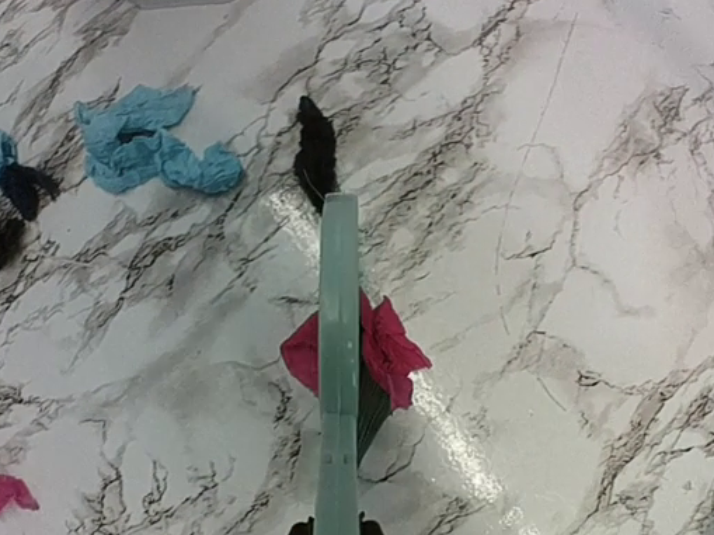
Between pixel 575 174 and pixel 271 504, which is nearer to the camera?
pixel 271 504

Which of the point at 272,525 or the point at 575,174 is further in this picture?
the point at 575,174

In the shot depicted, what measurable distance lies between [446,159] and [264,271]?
4.27 inches

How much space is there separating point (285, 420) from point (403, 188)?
127 mm

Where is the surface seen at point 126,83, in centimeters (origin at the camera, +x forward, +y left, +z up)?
(25.4, 14.0, 11.6)

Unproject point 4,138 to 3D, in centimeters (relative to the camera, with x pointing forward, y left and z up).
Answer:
(23.9, 22.4, 8.7)

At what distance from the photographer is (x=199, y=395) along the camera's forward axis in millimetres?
217

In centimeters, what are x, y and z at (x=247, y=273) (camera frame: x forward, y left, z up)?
(22.9, 5.4, -0.3)

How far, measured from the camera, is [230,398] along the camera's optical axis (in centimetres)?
21.7

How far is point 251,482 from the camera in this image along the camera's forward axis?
8.21 inches

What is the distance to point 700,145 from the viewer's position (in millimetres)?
238

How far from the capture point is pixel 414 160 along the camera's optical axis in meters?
0.238

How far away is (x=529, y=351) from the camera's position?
217mm

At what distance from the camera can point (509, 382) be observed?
8.45 inches

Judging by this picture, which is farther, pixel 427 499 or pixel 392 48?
pixel 392 48

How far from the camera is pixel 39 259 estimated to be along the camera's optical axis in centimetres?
23.4

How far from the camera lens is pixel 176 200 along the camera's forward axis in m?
0.237

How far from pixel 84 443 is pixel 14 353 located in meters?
0.071

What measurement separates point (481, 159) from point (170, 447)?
21.6cm

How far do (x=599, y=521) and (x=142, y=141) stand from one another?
313 millimetres

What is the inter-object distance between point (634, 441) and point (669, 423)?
0.081 feet
